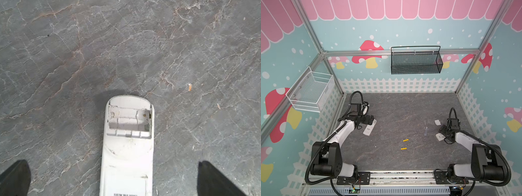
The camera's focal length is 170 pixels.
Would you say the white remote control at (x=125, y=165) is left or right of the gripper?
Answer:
From what I can see, right.
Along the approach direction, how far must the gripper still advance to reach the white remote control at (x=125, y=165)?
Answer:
About 6.1 cm.
